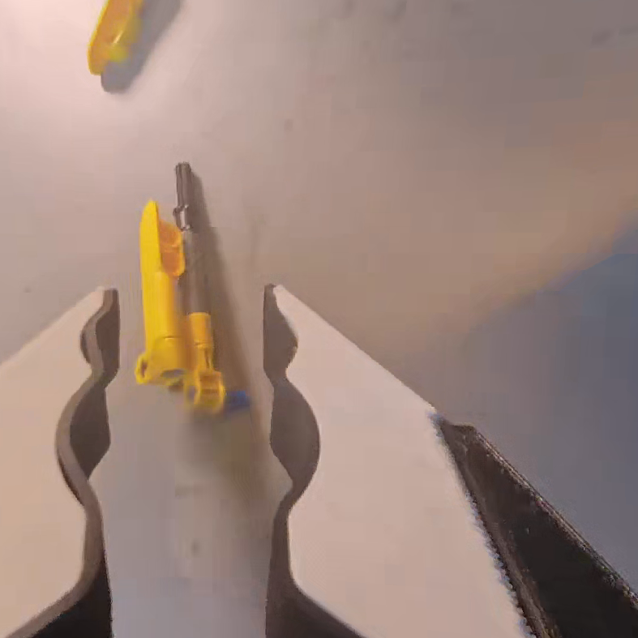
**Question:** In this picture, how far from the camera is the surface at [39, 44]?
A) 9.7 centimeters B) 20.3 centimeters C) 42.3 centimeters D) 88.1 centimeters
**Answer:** B

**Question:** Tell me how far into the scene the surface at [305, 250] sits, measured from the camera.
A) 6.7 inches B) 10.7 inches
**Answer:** A

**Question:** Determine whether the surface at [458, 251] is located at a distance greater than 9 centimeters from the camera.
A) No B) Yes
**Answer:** B

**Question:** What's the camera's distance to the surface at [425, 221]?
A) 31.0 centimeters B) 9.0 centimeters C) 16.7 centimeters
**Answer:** C

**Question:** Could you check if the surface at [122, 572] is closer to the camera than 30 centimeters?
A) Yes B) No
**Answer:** A

